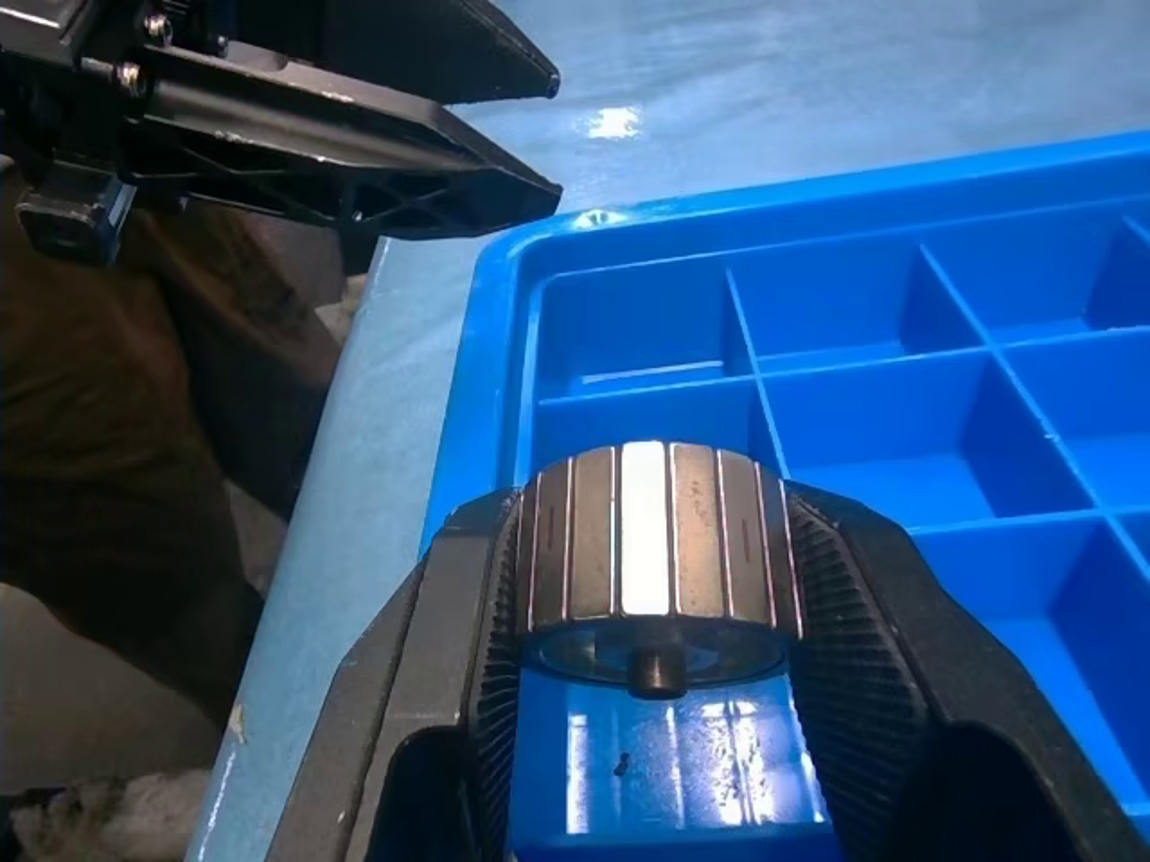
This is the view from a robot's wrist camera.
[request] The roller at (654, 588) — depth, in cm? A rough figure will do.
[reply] 8 cm.
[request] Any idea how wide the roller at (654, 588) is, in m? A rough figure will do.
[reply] 0.03 m.
